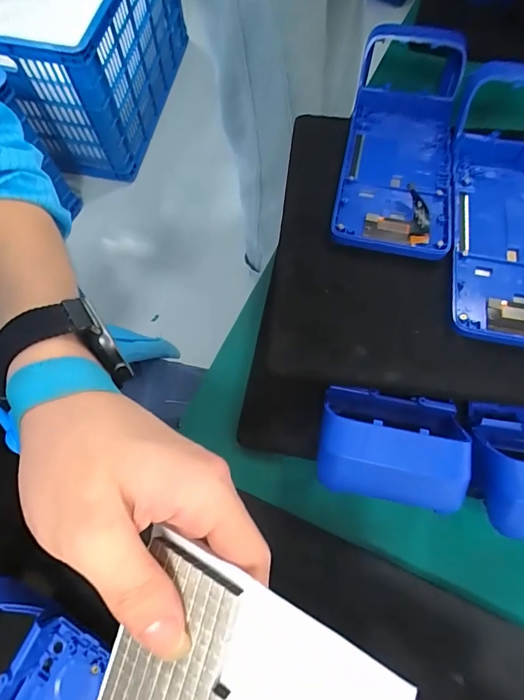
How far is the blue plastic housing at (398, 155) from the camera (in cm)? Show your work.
Edge pixels: (412, 26), (389, 253)
True size ≈ 17.5 cm
Size in the image = sqrt((412 - 389)^2 + (253 - 26)^2) = 228 px
Focal length ≈ 420 px
Depth = focal length * true size / size in the image = 420 * 17.5 / 228 = 32.2 cm
